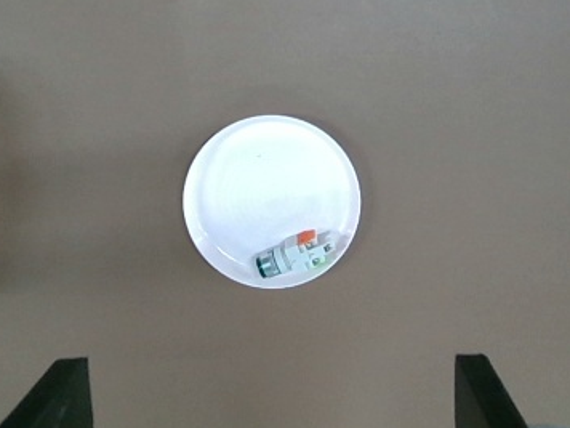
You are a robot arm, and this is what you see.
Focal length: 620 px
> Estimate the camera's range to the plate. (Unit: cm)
65.7 cm.
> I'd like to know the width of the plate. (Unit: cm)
18.4 cm.
